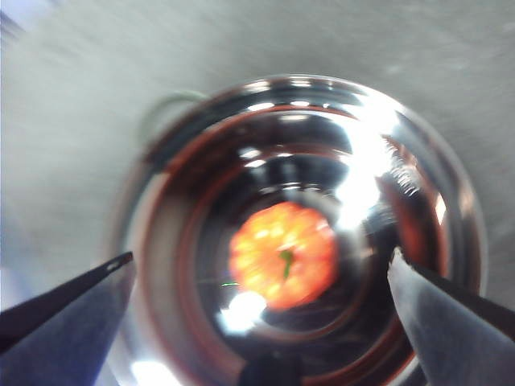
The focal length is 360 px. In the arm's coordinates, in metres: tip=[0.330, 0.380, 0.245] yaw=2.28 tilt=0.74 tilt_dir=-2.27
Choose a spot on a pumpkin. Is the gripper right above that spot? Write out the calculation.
Pumpkin: at (283, 256)
Going straight down, the gripper lands at: (287, 292)
Offset right in the picture: about -0.001 m
Offset up in the picture: about 0.023 m
Picture right, in the arm's axes = (cos(yaw), sin(yaw)) = (cos(2.28), sin(2.28)) = (-0.651, 0.759)
Picture up, in the arm's axes = (-sin(yaw), cos(yaw)) = (-0.759, -0.651)
Move = offset right * picture right + offset up * picture up = -0.001 * (-0.651, 0.759) + 0.023 * (-0.759, -0.651) = (-0.017, -0.016) m
Target = tip + move = (0.330, 0.380) + (-0.017, -0.016) = (0.313, 0.364) m
Length of the move = sqrt((-0.017)^2 + (-0.016)^2) = 0.023 m
Lined up (within 0.02 m)? 0.023 >= 0.02, so no
